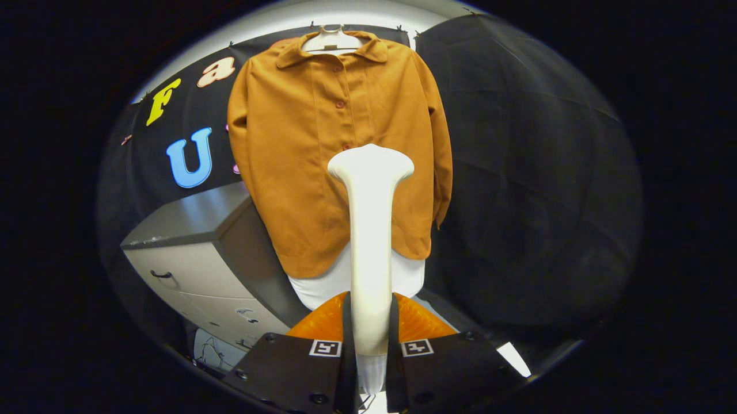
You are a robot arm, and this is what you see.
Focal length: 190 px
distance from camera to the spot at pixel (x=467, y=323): 29.9 inches
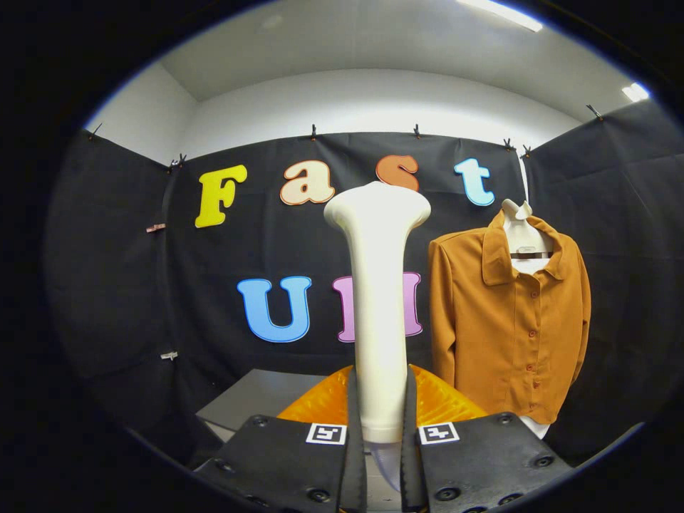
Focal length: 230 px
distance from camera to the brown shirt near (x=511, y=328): 13.8 inches
